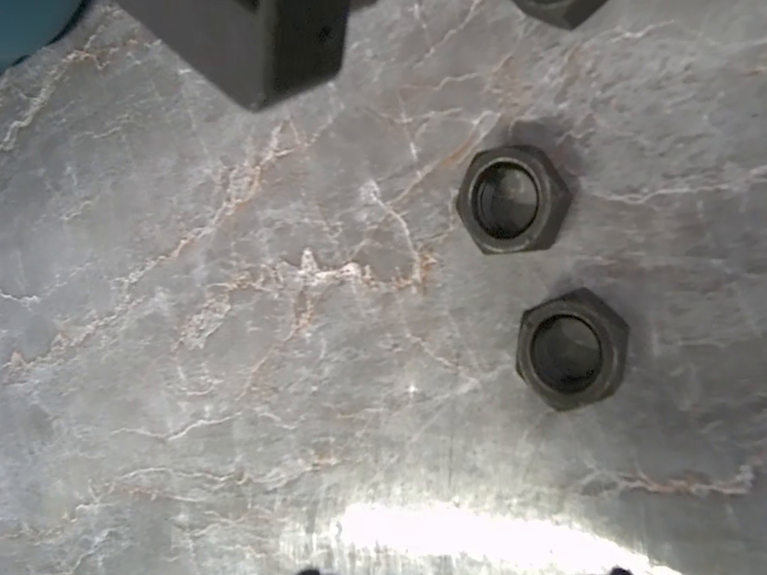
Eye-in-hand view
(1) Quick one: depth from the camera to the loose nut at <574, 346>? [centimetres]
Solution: The loose nut at <574, 346> sits about 12.8cm away.
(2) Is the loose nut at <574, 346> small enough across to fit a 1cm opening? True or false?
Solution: false
